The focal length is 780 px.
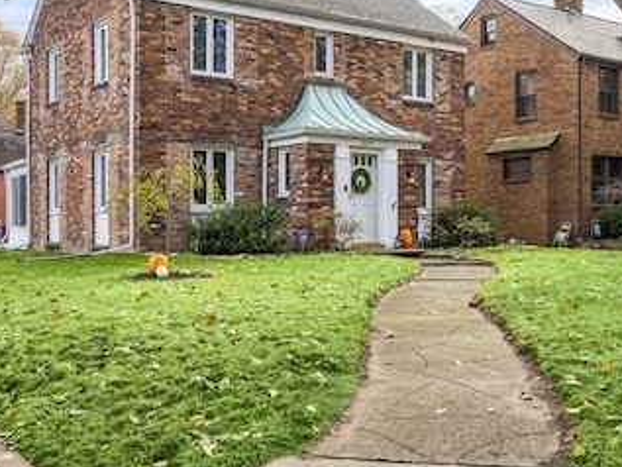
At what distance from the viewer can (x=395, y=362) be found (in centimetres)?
621

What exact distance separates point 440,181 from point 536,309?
1362cm

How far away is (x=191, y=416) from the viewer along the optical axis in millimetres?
4841

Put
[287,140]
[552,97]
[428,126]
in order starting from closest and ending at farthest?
[287,140]
[428,126]
[552,97]

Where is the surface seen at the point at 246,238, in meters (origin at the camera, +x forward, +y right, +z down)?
(16.51, -1.35, 0.10)

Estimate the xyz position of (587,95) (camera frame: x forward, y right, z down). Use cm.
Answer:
(2445, 893, -446)

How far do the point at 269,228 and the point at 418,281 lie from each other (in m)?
6.03

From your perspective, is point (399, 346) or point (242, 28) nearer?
point (399, 346)

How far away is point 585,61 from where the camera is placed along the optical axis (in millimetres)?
24401

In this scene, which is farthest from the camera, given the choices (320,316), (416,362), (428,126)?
(428,126)

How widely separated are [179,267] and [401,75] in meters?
10.2

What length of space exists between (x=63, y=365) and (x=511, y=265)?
8.42 metres

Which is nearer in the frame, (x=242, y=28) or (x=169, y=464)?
(x=169, y=464)

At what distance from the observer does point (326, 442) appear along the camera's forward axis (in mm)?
4458

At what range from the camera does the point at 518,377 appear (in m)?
5.61

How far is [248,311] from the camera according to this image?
7.86 meters

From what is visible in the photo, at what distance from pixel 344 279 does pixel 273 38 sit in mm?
9627

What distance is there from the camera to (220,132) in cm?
1782

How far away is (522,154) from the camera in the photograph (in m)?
25.7

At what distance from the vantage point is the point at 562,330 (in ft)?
21.5

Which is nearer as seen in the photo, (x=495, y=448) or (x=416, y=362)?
(x=495, y=448)

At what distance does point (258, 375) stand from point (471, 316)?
3.35m

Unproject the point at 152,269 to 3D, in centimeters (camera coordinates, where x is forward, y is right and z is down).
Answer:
(1154, -231, 53)
